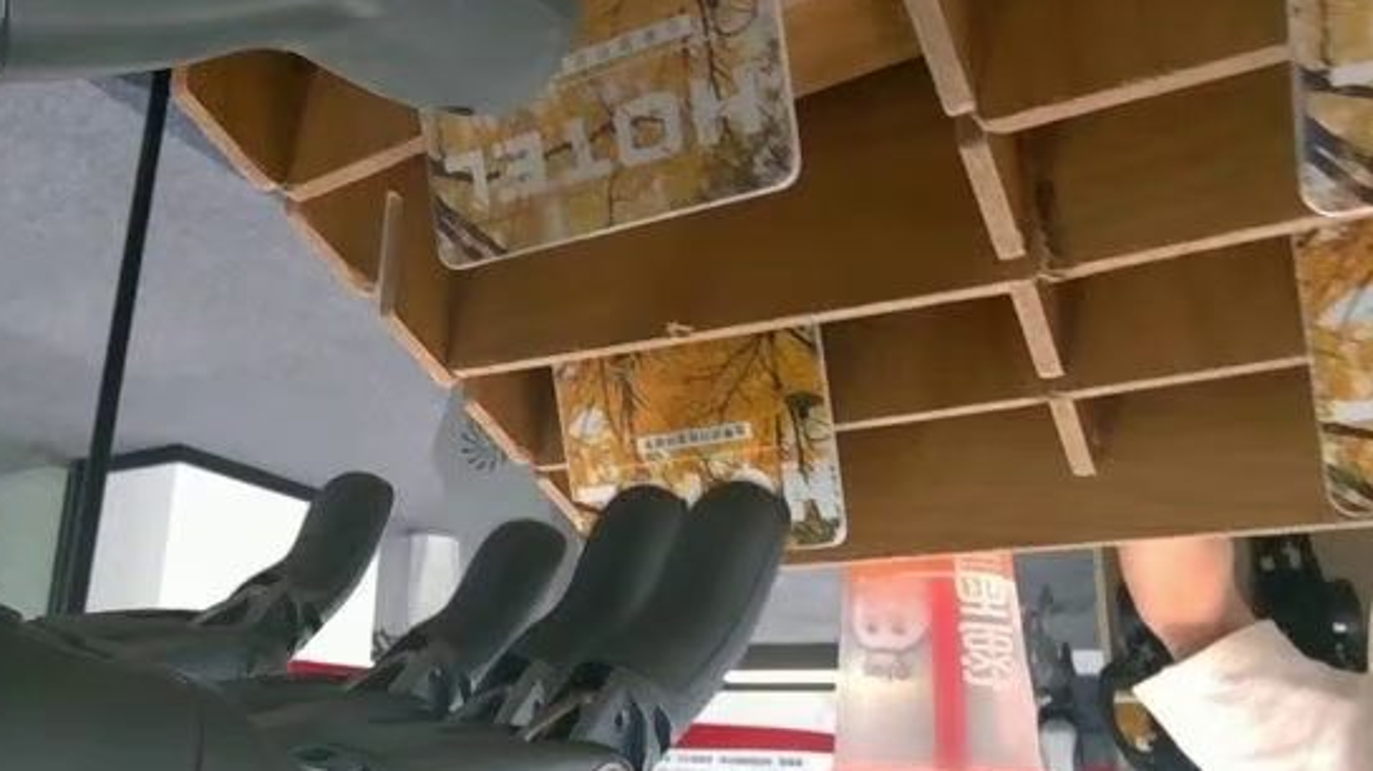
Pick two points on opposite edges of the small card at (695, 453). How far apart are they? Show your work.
True size ≈ 5.1 cm
Opposite edges: (570, 471), (832, 434)
Size in the image = sqrt((832 - 570)^2 + (471 - 434)^2) = 265 px
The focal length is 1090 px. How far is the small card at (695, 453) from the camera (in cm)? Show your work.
Distance from the camera = focal length * true size / size in the image = 1090 * 5.1 / 265 = 21.0 cm
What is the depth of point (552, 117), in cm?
14.1
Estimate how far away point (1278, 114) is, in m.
0.141
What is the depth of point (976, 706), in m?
0.425
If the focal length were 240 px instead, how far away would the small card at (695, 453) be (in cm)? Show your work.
Distance from the camera = focal length * true size / size in the image = 240 * 5.1 / 265 = 4.6 cm
